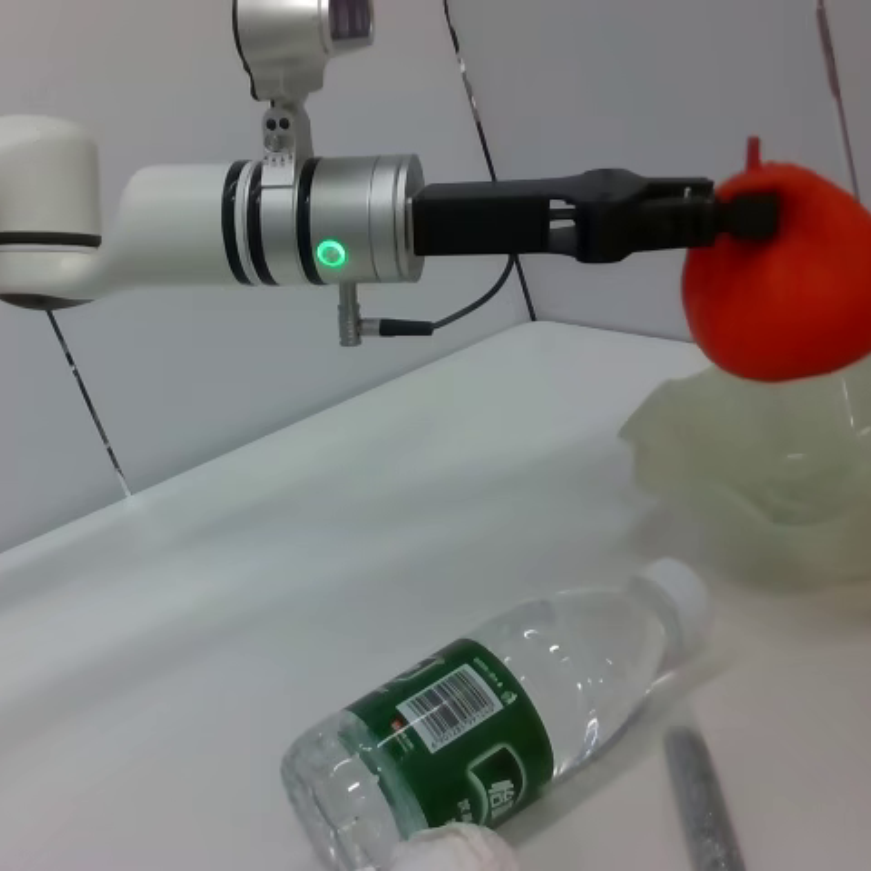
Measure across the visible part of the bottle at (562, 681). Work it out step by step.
Real size ≈ 17.9 cm
Edges: (308, 834), (707, 595)
Size in pixels = √((707 - 308)² + (834 - 595)²) = 465 px
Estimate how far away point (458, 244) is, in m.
0.50
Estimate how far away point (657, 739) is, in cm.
42.0
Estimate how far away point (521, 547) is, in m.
0.61
